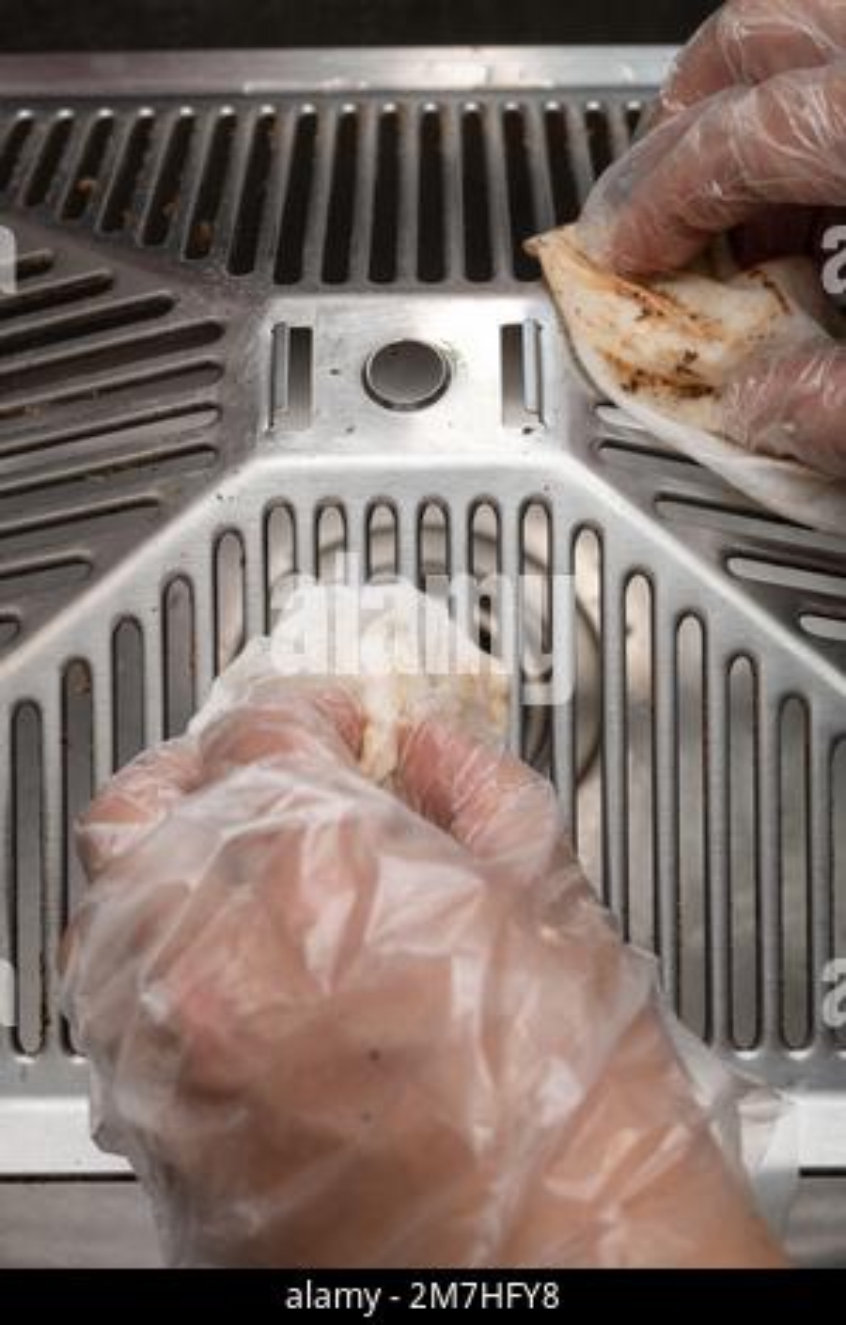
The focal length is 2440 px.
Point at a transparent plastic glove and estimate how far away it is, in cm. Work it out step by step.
Position in the image: (376, 1016)
Opposite edges: (94, 807), (759, 1264)
Size in pixels = √((759 − 94)² + (1264 − 807)²) = 807 px
True size ≈ 15.3 cm
Depth = focal length × true size / size in pixels = 2440 × 15.3 / 807 = 46.3 cm
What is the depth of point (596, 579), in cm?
59.0
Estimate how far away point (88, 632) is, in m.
0.588
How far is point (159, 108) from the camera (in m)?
0.649
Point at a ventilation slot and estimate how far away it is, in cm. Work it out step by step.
Position in the image: (692, 830)
Opposite edges: (689, 618), (697, 1033)
Size in pixels = √((697 − 689)² + (1033 − 618)²) = 415 px
True size ≈ 9.8 cm
Depth = focal length × true size / size in pixels = 2440 × 9.8 / 415 = 57.6 cm
